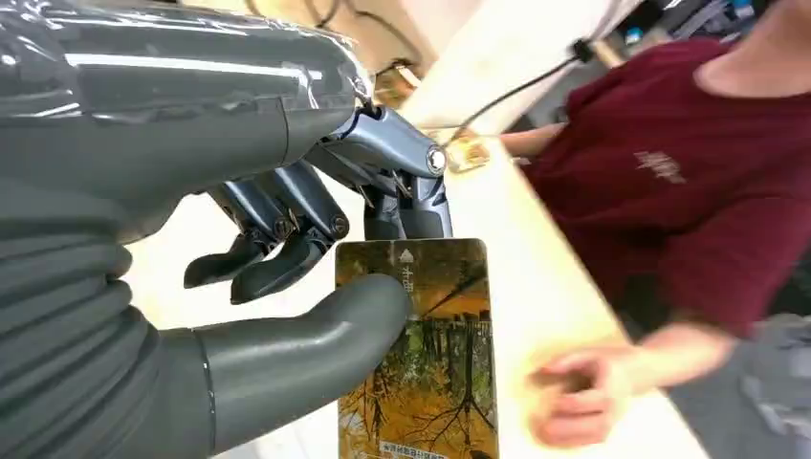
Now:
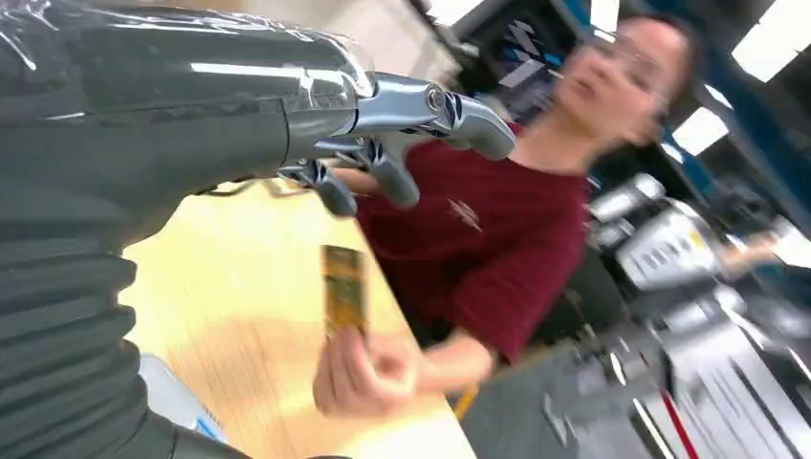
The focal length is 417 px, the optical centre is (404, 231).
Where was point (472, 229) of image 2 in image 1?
[675, 183]
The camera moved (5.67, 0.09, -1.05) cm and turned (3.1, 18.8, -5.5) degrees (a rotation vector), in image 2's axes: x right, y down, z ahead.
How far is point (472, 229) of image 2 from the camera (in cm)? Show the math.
Same point in image 1: (675, 183)
Lens distortion: small
With the camera's turn undone = (675, 183) rotated by (-3.1, -18.8, 5.5) degrees = (511, 227)
Shift in x = 511 − 472 = 39 px
Pixels from centre = 511 − 404 = 107 px
Depth = (focal length × move right − pixels from centre × move ahead) ÷ shift = (417 × 5.67 − 107 × (-1.05)) ÷ 39 = (2364.39 − (-112.35)) ÷ 39 = 2476.74 ÷ 39 = 63.5 cm
